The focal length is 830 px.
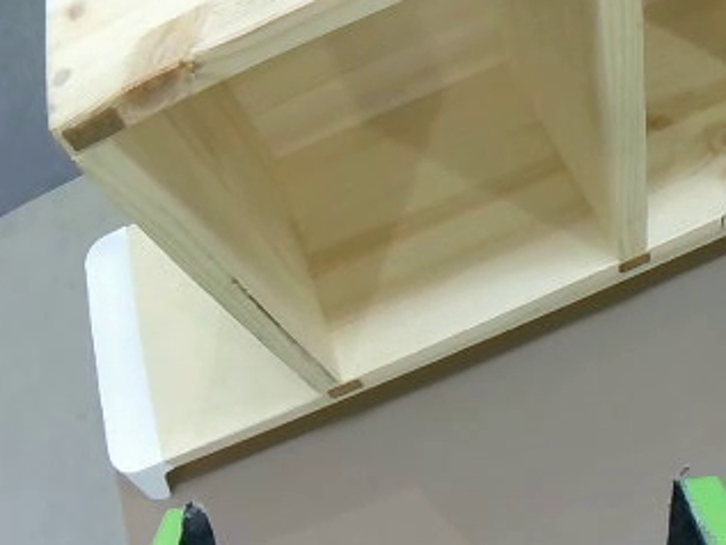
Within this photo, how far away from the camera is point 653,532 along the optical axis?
463 mm

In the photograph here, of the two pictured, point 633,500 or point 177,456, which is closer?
point 633,500

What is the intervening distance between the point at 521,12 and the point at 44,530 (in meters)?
1.324

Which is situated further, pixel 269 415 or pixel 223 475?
pixel 223 475

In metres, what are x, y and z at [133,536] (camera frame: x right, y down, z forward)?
(-0.171, 0.190, 0.572)

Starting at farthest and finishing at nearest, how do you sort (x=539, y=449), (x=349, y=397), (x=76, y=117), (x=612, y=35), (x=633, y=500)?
(x=349, y=397)
(x=539, y=449)
(x=633, y=500)
(x=612, y=35)
(x=76, y=117)

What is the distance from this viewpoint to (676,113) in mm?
510

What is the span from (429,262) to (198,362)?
0.175 meters

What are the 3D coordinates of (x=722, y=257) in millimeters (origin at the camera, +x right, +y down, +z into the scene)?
(243, -10, 527)

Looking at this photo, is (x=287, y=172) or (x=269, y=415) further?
(x=287, y=172)

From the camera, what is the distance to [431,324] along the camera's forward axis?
49.9cm

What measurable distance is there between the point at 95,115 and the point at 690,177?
363mm

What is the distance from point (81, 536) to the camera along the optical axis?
1383 millimetres

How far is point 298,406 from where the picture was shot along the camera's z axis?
1.718 ft

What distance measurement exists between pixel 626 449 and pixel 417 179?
0.222 m

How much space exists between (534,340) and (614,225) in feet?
0.410

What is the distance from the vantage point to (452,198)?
21.04 inches

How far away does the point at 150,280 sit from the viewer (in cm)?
60.6

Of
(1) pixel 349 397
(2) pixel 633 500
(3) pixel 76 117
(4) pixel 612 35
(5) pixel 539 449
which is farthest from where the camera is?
(1) pixel 349 397

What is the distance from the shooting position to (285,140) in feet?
1.889

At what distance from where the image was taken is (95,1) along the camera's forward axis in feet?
1.015

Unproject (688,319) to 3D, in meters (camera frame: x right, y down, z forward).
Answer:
(0.213, 0.031, 0.517)

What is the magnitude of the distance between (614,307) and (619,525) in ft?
0.480
